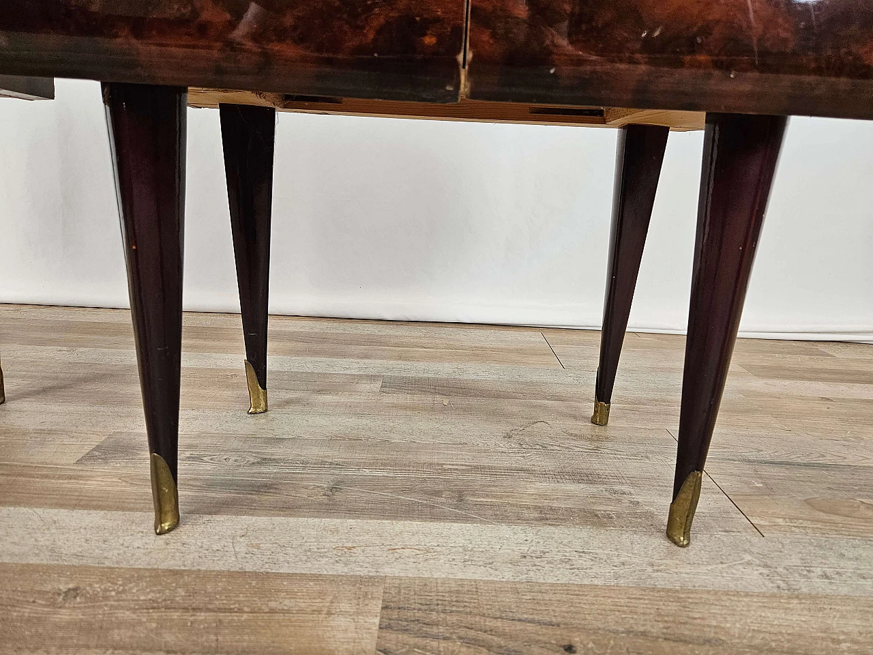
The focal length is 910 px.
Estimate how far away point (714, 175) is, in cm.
67.8
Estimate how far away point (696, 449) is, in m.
0.72
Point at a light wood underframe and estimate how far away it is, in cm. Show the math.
Position in the image: (453, 108)
Opposite edges: (187, 98), (704, 119)
Apparent size = sqrt((704 - 187)**2 + (119 - 98)**2) = 517 px
Real size ~ 49.7 cm
Depth = focal length * real size / apparent size = 910 * 49.7 / 517 = 87.5 cm
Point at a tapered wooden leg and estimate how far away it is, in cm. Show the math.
Position in the image: (152, 261)
Opposite edges: (145, 86), (169, 530)
Apparent size = sqrt((169 - 145)**2 + (530 - 86)**2) = 445 px
Real size ~ 32.3 cm
Depth = focal length * real size / apparent size = 910 * 32.3 / 445 = 66.1 cm
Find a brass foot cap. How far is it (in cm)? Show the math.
Position in the image: (164, 496)
Opposite edges: (157, 453), (168, 531)
Apparent size = sqrt((168 - 157)**2 + (531 - 453)**2) = 79 px
Real size ~ 6.2 cm
Depth = focal length * real size / apparent size = 910 * 6.2 / 79 = 71.4 cm
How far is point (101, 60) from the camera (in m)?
0.59
